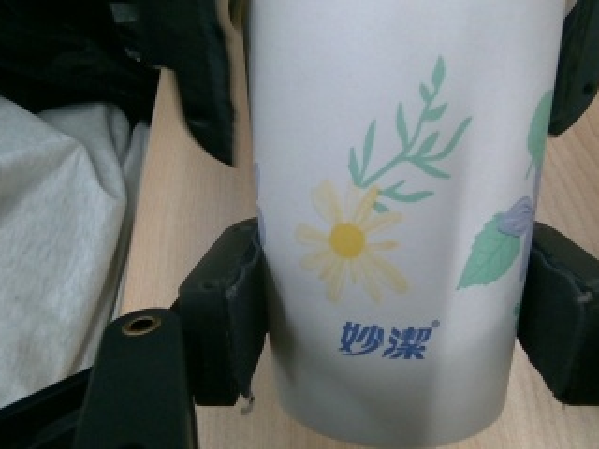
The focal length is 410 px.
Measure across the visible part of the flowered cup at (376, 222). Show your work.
Real size ≈ 4.8 cm
Edge pixels: (261, 222), (532, 222)
Size in the image = 532 - 261 = 271 px
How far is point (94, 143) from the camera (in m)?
0.245
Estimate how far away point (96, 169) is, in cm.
22.6
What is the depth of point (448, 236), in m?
0.063
